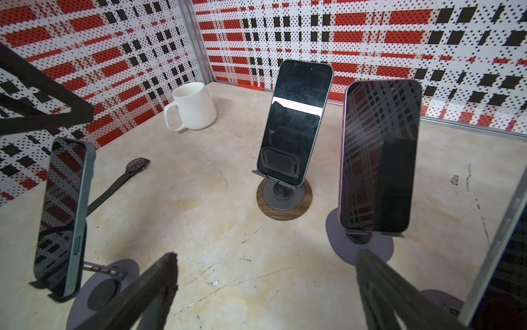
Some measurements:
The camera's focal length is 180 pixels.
Query: Does nudging the black wristwatch on its left side, as the camera sees it, move it farther or closer, relative to the pink-edged phone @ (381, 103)?
Result: Closer.
Query: If a robot mixed up left and right and fetched what it thought was the right one of the black wristwatch and the pink-edged phone in this image, which would it bring, the black wristwatch or the pink-edged phone?
Result: The black wristwatch.
Query: Treating the picture as a map oriented with north at the top, which is further south: the black wristwatch or the pink-edged phone?
Result: The black wristwatch.
